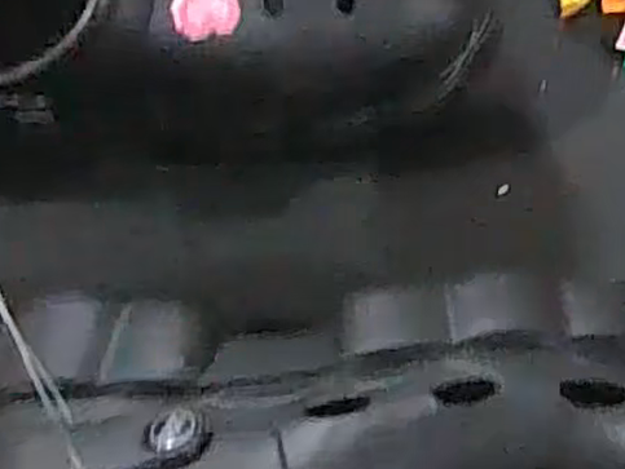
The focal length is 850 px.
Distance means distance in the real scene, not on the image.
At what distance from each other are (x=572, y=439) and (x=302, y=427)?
8.6cm

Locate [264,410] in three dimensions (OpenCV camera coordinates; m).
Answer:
(-0.015, 0.056, 0.266)

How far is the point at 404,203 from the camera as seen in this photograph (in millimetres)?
392

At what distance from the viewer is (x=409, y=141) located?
1.278ft

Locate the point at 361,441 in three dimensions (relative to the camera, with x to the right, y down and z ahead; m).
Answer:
(0.015, 0.064, 0.255)

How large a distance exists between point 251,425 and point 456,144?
7.26 inches

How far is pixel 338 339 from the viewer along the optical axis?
0.934 ft

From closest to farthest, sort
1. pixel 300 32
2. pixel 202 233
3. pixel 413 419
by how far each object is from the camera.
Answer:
pixel 413 419 < pixel 300 32 < pixel 202 233

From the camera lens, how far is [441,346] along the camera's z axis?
0.273 m

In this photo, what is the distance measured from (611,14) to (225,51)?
0.196 meters

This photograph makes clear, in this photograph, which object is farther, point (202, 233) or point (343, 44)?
point (202, 233)

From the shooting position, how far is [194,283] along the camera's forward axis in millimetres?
387

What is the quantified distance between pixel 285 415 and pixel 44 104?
150 millimetres

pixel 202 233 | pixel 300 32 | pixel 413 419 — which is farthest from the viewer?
pixel 202 233

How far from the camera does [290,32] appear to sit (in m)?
0.323

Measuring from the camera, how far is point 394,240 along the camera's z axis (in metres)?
0.393

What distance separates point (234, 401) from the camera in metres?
0.270

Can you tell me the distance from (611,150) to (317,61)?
0.155 m

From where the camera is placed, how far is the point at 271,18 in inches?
12.55

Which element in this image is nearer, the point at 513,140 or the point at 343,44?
the point at 343,44

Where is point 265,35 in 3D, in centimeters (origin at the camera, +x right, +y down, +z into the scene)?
(-1.6, -7.2, 31.9)

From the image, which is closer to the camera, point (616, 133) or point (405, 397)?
point (405, 397)

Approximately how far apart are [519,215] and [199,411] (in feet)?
0.630
